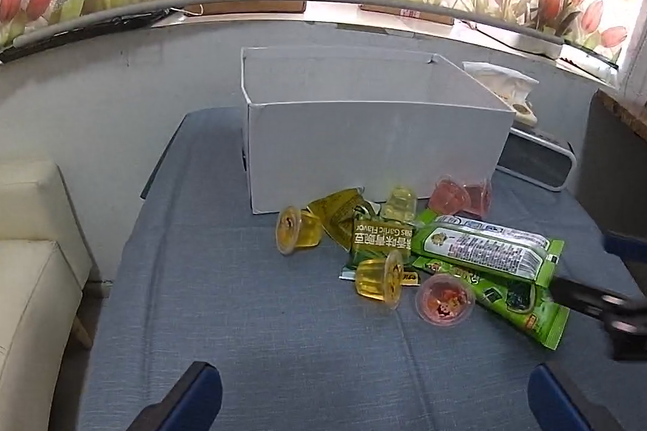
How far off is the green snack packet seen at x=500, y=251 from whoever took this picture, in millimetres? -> 306
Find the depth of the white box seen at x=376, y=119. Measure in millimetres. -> 333
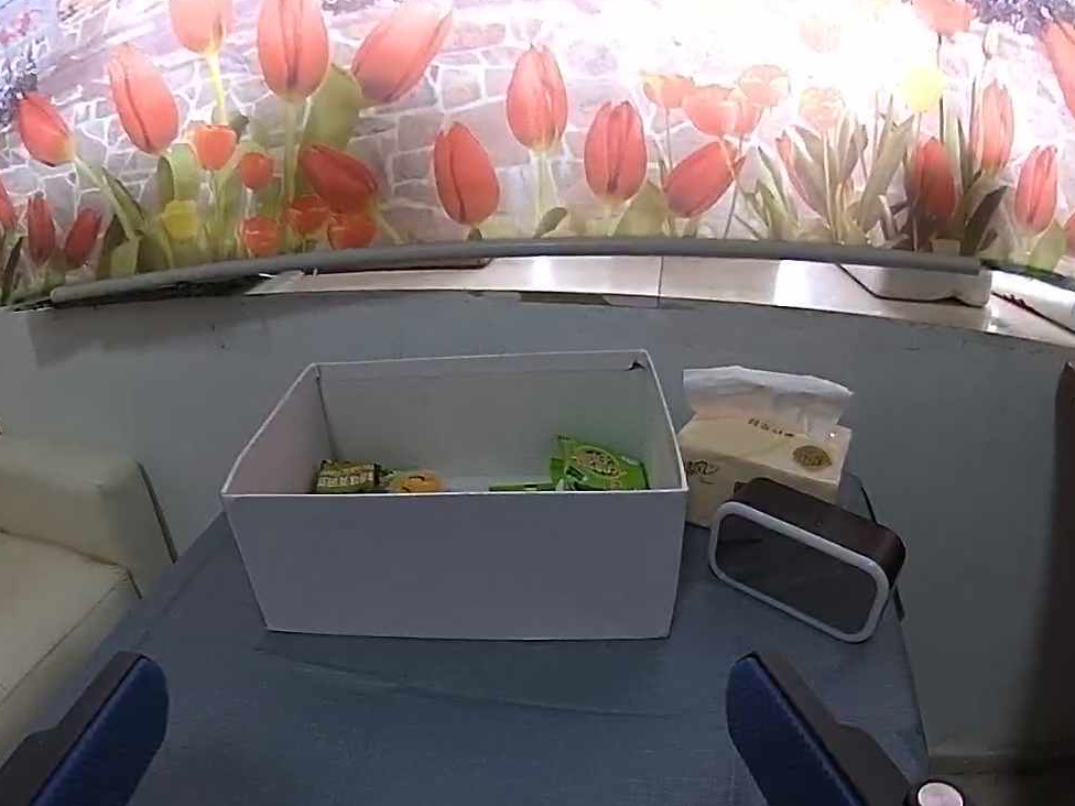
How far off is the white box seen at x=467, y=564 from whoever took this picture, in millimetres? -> 408
